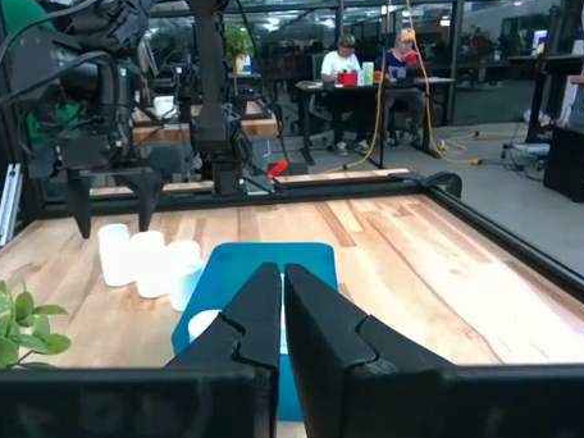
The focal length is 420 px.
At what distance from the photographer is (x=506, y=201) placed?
10.593 ft

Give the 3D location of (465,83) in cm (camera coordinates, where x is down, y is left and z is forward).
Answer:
(-146.4, -185.8, 467.5)

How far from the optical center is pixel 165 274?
0.473 metres

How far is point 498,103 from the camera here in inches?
189.59

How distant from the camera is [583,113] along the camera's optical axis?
131.27 inches

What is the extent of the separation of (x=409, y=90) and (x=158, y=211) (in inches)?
140.60

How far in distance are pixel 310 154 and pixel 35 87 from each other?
3.594 m

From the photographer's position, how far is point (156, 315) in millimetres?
443

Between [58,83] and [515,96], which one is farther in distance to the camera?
[515,96]

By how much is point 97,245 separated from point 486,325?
52.4 centimetres

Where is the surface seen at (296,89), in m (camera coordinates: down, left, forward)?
(-1.185, -0.030, 3.801)

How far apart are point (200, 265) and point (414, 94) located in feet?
12.643

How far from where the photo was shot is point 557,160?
11.006 feet

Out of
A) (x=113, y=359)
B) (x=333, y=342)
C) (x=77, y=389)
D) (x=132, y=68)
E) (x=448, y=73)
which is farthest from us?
(x=448, y=73)

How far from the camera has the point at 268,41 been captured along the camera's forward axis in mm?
4163

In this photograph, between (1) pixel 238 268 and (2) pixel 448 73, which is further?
(2) pixel 448 73

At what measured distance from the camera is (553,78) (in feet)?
12.236

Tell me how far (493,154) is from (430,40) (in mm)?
1346

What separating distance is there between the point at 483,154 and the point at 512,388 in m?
4.622

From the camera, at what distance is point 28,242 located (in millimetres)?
624

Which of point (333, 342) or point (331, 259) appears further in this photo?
point (331, 259)

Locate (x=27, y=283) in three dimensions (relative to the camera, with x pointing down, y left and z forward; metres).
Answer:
(0.083, 0.341, 0.503)

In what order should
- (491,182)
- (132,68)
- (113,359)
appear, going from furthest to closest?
1. (491,182)
2. (132,68)
3. (113,359)
